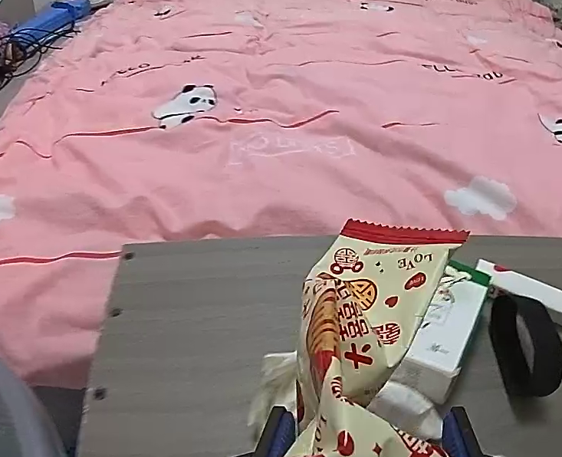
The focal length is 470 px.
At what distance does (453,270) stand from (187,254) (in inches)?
6.77

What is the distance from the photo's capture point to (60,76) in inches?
34.52

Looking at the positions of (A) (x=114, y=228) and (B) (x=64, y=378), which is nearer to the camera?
(B) (x=64, y=378)

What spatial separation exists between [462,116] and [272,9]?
2.456ft

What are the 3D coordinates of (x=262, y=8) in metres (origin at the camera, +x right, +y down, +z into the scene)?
(-0.071, -0.599, 1.185)

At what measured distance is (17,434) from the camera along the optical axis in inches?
7.51

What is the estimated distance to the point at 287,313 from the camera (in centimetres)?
27.5

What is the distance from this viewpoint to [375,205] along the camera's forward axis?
0.48 m

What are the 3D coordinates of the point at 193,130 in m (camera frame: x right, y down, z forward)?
(-0.113, -0.126, 0.591)

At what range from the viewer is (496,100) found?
68.4 cm

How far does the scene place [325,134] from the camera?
58.4 centimetres

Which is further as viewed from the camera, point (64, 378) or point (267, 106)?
point (267, 106)

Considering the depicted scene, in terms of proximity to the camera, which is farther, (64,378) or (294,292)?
(64,378)

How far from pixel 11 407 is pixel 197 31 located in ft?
3.15

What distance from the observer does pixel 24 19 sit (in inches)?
60.75

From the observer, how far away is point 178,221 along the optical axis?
18.82 inches

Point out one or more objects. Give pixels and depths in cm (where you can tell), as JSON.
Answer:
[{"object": "grey wood table", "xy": [181, 330], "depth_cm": 26.9}, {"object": "black band", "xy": [526, 345]}, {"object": "pink cover", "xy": [327, 84], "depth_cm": 69.2}]

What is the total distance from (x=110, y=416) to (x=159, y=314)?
7.1 centimetres
